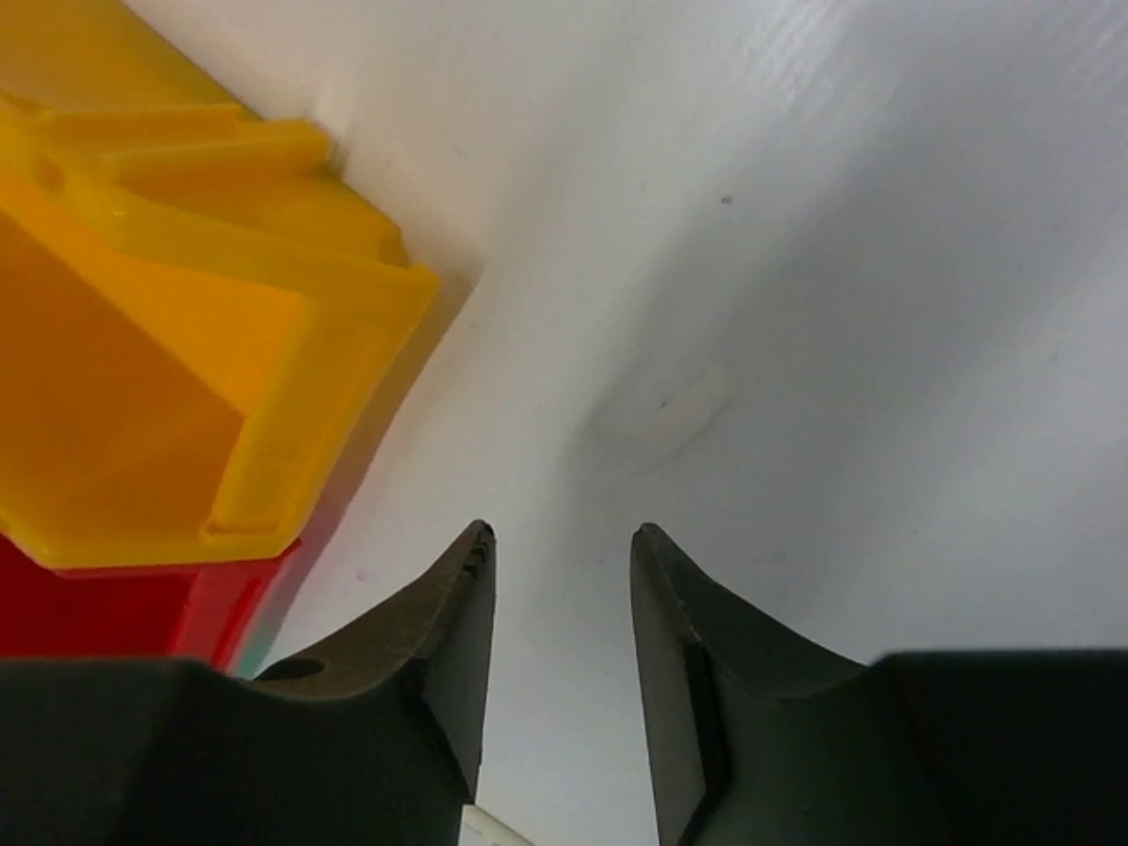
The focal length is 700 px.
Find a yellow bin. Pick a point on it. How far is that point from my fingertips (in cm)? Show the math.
Where the fingertips would meet: at (563, 536), depth ≈ 14.9 cm
Yellow bin: at (159, 353), depth ≈ 24.3 cm
Ahead = object depth − fingertip depth = 24.3 − 14.9 = 9.4 cm
Right of the fingertips ≈ -14.4 cm
Down from the fingertips ≈ -4.9 cm
Straight-line distance = √(ahead² + right² + down²) = √(9.4² + (-14.4)² + (-4.9)²) = 17.9 cm
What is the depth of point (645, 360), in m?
0.186
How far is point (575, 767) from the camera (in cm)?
28.0
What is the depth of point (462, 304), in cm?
20.0
